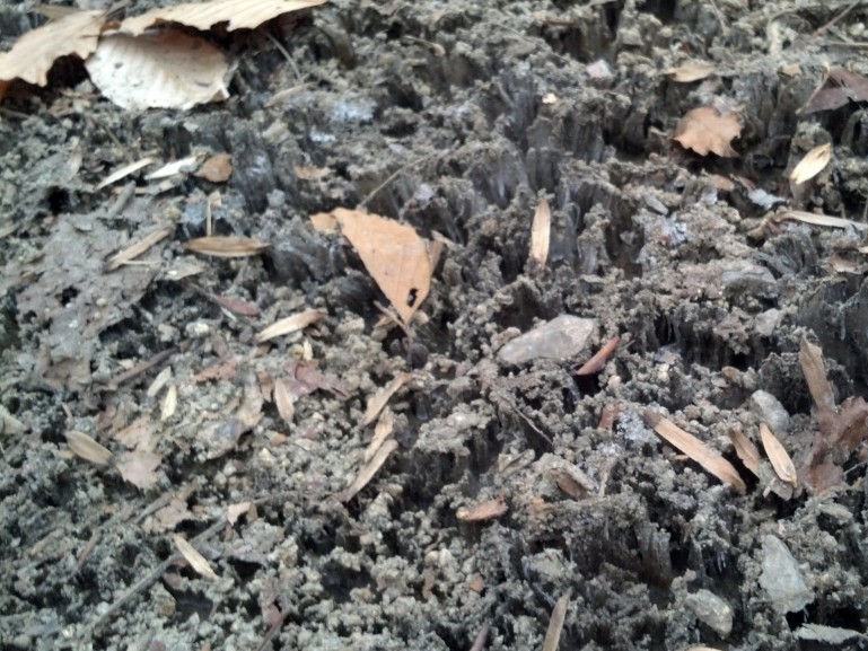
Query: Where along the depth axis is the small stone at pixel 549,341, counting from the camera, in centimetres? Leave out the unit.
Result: 42.9
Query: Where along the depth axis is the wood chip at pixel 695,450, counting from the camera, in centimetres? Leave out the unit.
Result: 40.0
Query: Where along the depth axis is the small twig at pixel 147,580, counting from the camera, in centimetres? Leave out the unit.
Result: 39.8
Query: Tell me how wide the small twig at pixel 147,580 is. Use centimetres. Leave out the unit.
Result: 0.3
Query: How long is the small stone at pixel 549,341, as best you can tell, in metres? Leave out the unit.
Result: 0.030
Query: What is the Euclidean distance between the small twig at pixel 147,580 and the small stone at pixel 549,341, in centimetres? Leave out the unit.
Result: 13.4
